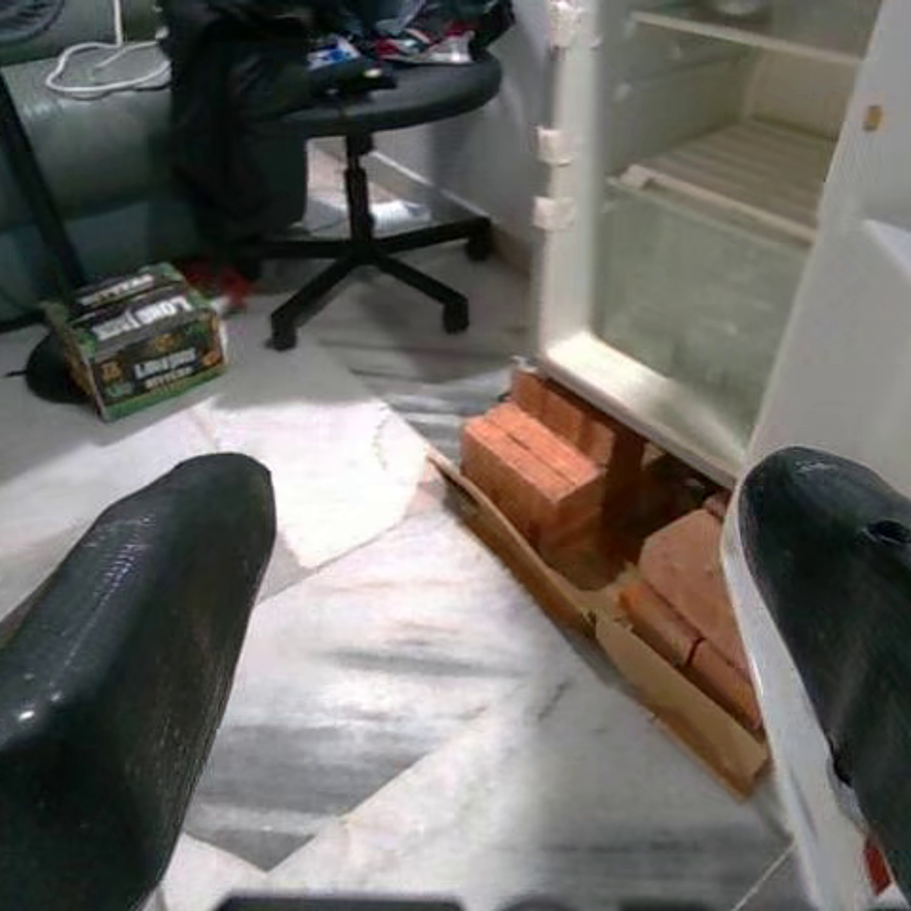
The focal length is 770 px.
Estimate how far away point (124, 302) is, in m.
1.328
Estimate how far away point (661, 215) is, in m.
0.885
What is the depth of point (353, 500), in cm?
116.8
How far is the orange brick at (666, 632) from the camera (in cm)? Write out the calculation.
Actual size ≈ 10.6 cm
Opposite edges: (623, 589), (690, 656)
Apparent size = √((690 − 623)² + (656 − 589)²) = 95 px
Depth = focal length × actual size / apparent size = 770 × 10.6 / 95 = 85.9 cm
